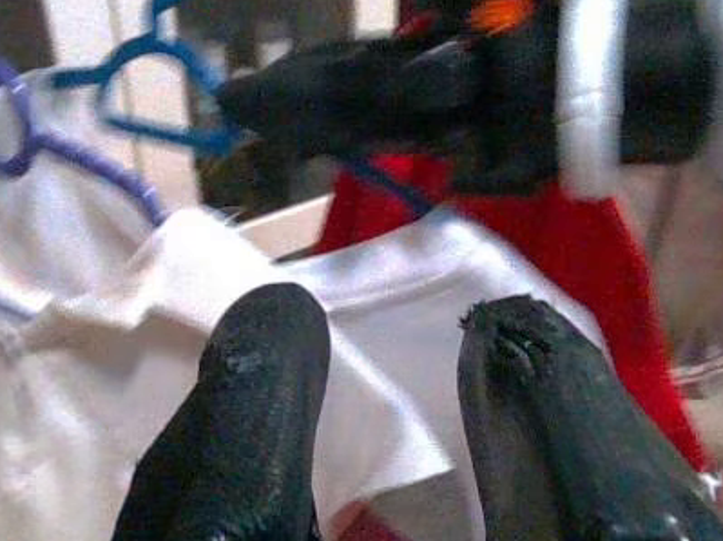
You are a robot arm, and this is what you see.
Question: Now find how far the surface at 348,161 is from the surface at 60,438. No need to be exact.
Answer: 6 inches

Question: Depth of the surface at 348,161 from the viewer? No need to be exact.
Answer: 9 inches

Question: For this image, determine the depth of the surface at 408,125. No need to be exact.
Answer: 8 inches

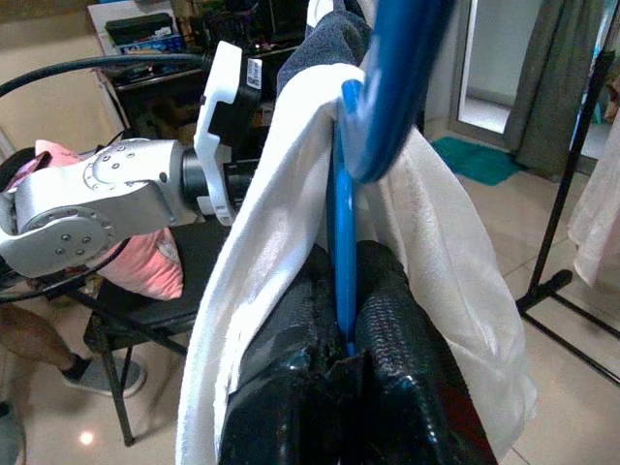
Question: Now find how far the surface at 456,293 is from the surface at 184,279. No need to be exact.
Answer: 35 inches

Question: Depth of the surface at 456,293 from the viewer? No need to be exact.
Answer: 4 inches

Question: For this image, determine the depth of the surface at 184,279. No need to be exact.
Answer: 36 inches

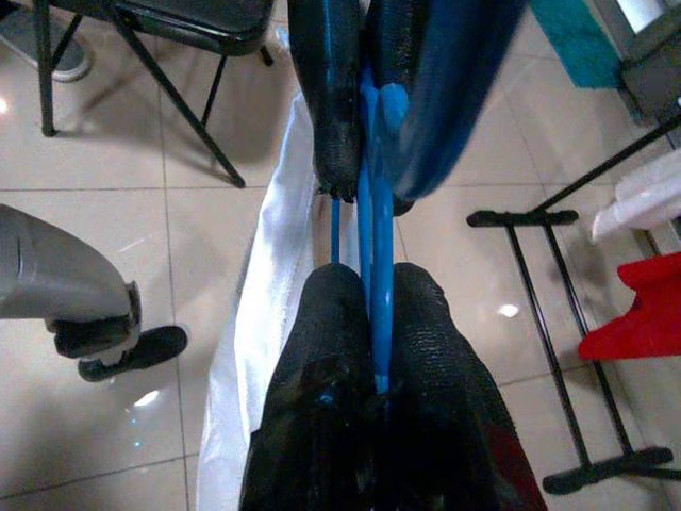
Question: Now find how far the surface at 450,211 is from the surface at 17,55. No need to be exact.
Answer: 43 inches

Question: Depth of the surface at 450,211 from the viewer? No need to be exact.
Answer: 43 inches

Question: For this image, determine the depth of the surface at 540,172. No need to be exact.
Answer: 48 inches

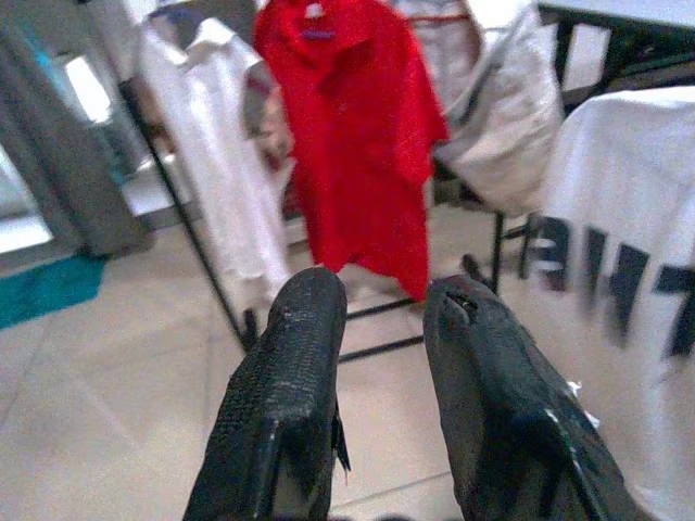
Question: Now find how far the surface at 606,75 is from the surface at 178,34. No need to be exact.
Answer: 30 inches

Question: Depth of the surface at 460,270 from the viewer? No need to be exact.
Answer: 49 inches

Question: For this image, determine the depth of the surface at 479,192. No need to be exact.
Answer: 33 inches

